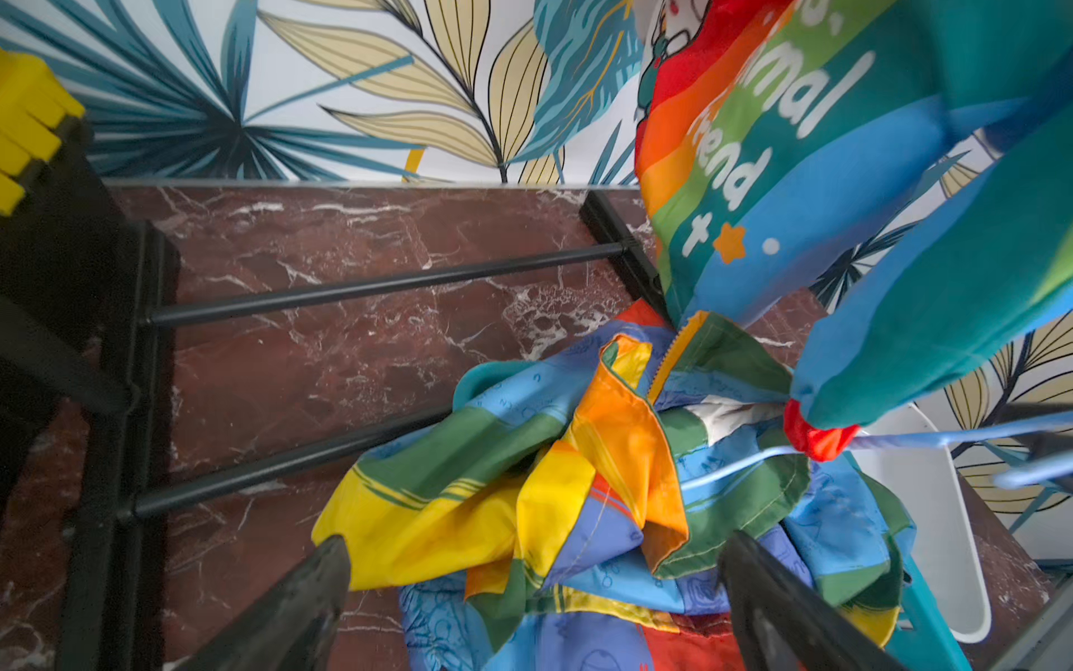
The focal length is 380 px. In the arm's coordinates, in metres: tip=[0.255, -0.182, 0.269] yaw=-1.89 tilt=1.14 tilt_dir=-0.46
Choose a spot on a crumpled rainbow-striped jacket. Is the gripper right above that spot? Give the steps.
Crumpled rainbow-striped jacket: at (523, 494)
Spot straight below the gripper: (473, 589)
Offset right in the image ≈ 0.013 m
Offset up in the image ≈ 0.031 m
Image right, in the arm's axes = (cos(yaw), sin(yaw)) = (cos(-1.89), sin(-1.89)) = (-0.314, -0.949)
Image up, in the arm's axes = (-sin(yaw), cos(yaw)) = (0.949, -0.314)
Move = offset right * image right + offset up * image up = 0.013 * (-0.314, -0.949) + 0.031 * (0.949, -0.314) = (0.025, -0.022) m
New position = tip + move = (0.255, -0.182) + (0.025, -0.022) = (0.280, -0.204) m
Length of the move = sqrt(0.025^2 + (-0.022)^2) = 0.033 m
Lined up (within 0.02 m)? 0.033 >= 0.02, so no
